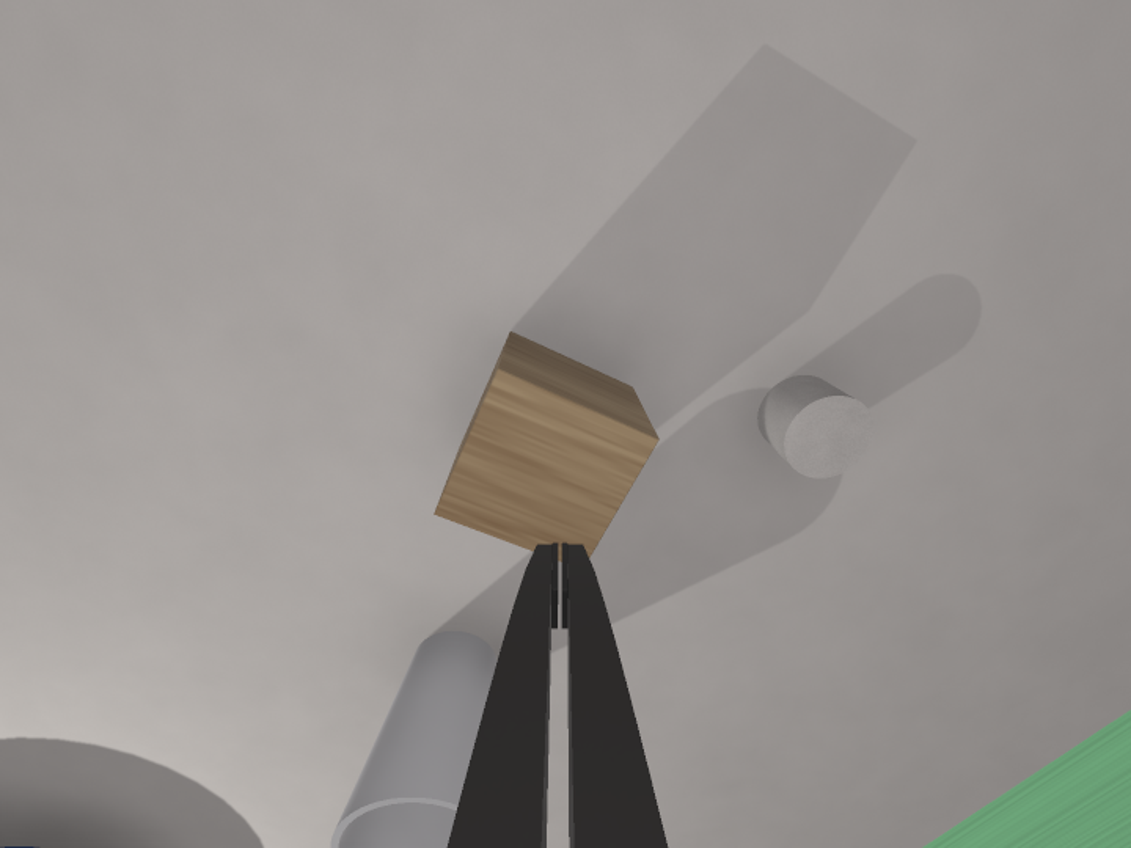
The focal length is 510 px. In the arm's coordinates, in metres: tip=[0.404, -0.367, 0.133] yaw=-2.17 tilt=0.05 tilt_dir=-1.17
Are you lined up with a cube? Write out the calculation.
Cube: at (547, 451)
Where the gripper would land: (556, 472)
Gap right in the picture ≈ -0.004 m
Gap up in the picture ≈ 0.008 m
Picture right, in the arm's axes = (cos(yaw), sin(yaw)) = (cos(-2.17), sin(-2.17)) = (-0.564, -0.826)
Picture up, in the arm's axes = (-sin(yaw), cos(yaw)) = (0.826, -0.564)
Move = gap right × picture right + gap up × picture up = -0.004 × (-0.564, -0.826) + 0.008 × (0.826, -0.564) = (0.009, -0.001) m
Target = tip + move = (0.404, -0.367) + (0.009, -0.001) = (0.413, -0.368) m
Distance to move = √(0.009² + (-0.001)²) = 0.009 m
Lined up (within 0.02 m)? 0.009 < 0.02, so yes
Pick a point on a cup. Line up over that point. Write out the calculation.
Cup: at (421, 749)
Where the gripper would land: (556, 472)
Gap right in the picture ≈ -0.055 m
Gap up in the picture ≈ -0.118 m
Picture right, in the arm's axes = (cos(yaw), sin(yaw)) = (cos(-2.17), sin(-2.17)) = (-0.564, -0.826)
Picture up, in the arm's axes = (-sin(yaw), cos(yaw)) = (0.826, -0.564)
Move = gap right × picture right + gap up × picture up = -0.055 × (-0.564, -0.826) + (-0.118) × (0.826, -0.564) = (-0.066, 0.112) m
Target = tip + move = (0.404, -0.367) + (-0.066, 0.112) = (0.338, -0.255) m
Distance to move = √((-0.066)² + 0.112²) = 0.130 m
Lined up before moving (within 0.02 m)? 0.130 ≥ 0.02, so no
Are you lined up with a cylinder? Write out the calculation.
Cylinder: at (816, 426)
Where the gripper would land: (556, 472)
Gap right in the picture ≈ 0.105 m
Gap up in the picture ≈ 0.005 m
Picture right, in the arm's axes = (cos(yaw), sin(yaw)) = (cos(-2.17), sin(-2.17)) = (-0.564, -0.826)
Picture up, in the arm's axes = (-sin(yaw), cos(yaw)) = (0.826, -0.564)
Move = gap right × picture right + gap up × picture up = 0.105 × (-0.564, -0.826) + 0.005 × (0.826, -0.564) = (-0.055, -0.090) m
Target = tip + move = (0.404, -0.367) + (-0.055, -0.090) = (0.349, -0.457) m
Distance to move = √((-0.055)² + (-0.090)²) = 0.105 m
Lined up (within 0.02 m)? 0.105 ≥ 0.02, so no
